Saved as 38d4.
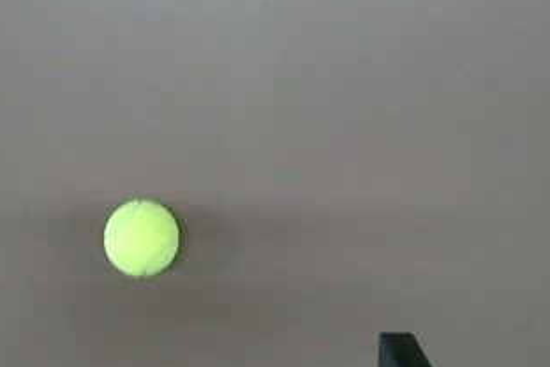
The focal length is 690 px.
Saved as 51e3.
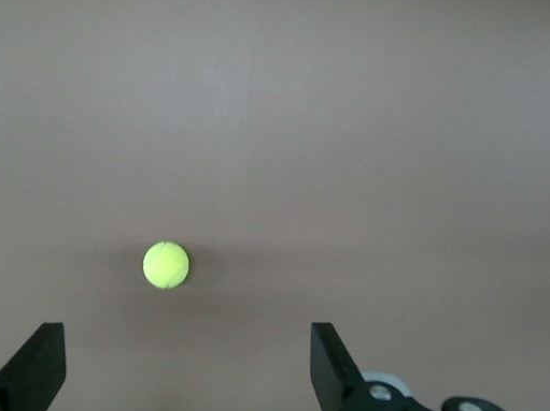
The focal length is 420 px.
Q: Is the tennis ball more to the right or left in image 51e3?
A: Left.
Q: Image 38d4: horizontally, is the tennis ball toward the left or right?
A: Left.
